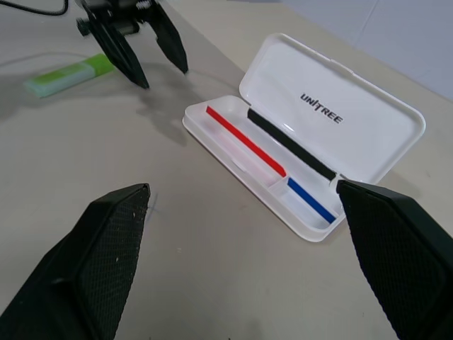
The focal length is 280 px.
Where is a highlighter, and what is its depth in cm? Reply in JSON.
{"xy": [67, 77], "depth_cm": 32.1}
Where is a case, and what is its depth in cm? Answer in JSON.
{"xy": [354, 120], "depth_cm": 27.3}
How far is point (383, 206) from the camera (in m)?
0.074
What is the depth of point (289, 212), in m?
0.250
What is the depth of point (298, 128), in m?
0.313
